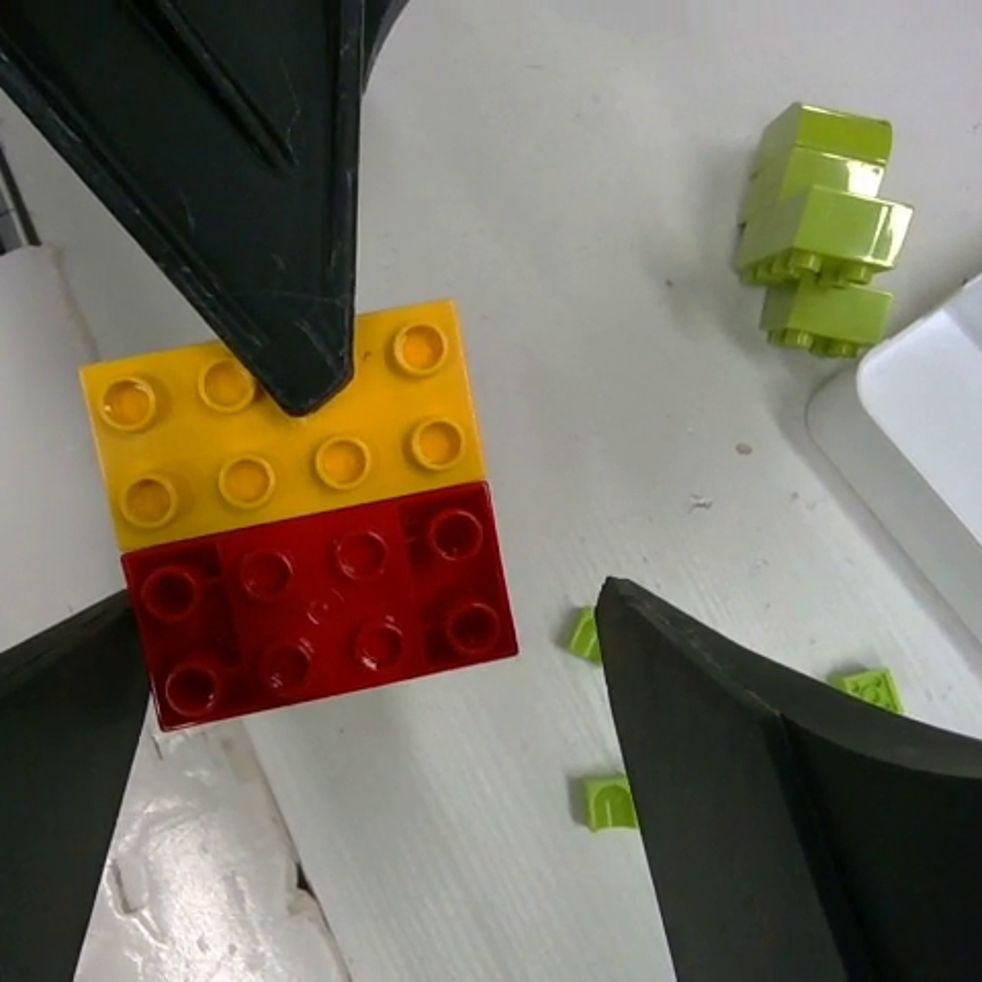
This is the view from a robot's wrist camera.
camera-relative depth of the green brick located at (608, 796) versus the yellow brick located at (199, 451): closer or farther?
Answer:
farther
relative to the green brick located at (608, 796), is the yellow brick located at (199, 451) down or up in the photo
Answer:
up
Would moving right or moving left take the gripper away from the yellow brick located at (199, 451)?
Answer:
right
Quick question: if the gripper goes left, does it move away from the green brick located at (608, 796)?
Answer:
yes
